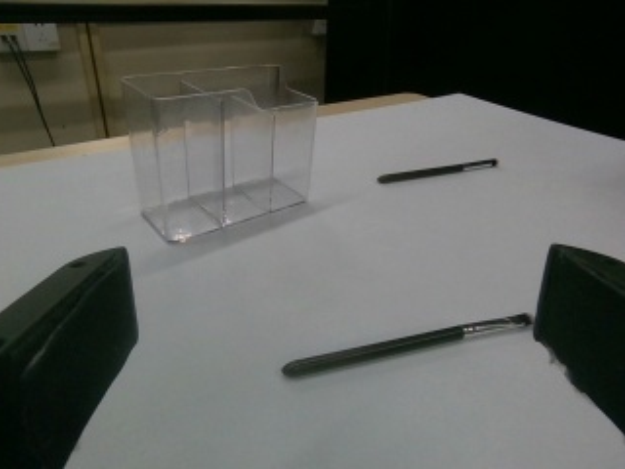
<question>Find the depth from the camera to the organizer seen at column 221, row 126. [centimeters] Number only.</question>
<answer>26.6</answer>
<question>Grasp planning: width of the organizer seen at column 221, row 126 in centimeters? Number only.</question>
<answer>13.2</answer>
